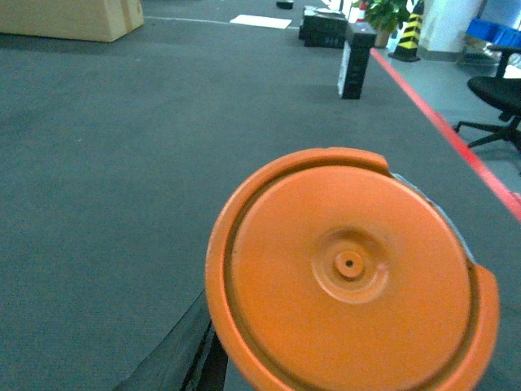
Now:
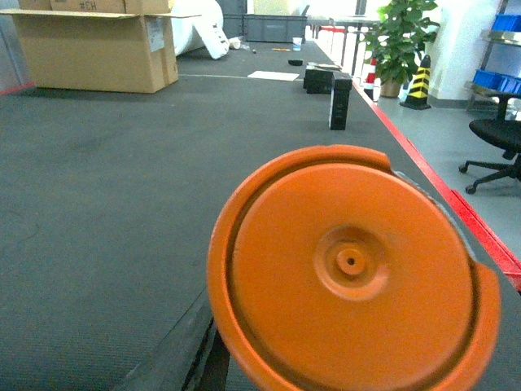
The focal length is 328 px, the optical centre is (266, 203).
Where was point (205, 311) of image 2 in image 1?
on the gripper
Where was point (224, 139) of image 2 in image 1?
[208, 112]
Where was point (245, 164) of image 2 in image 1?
[240, 152]
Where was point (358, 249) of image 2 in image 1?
moved
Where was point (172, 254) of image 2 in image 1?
[144, 328]
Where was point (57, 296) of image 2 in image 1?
out of view
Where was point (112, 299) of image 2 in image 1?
out of view
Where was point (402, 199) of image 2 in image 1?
on the gripper
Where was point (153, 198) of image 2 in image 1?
[113, 214]
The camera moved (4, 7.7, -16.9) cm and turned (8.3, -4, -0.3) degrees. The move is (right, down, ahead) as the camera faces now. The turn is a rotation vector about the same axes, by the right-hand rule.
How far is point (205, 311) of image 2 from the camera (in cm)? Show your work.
In image 1: it moves with the camera, so can't triangulate
Depth by eye: about 7.1 cm
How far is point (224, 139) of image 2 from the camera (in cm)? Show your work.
In image 1: (208, 112)
Lens distortion: small
Corrected for the turn = (208, 112) rotated by (-8.3, 4, 0.3) degrees = (233, 162)
Parallax in y = 162 - 139 = 23 px
Pixels from centre = 162 - 203 = -41 px
Depth = (focal length * move down - pixels from centre * move ahead) / parallax = (328 * 7.7 - (-41) * (-16.9)) / 23 = (2525.6 - 692.9) / 23 = 1832.7 / 23 = 79.7 cm
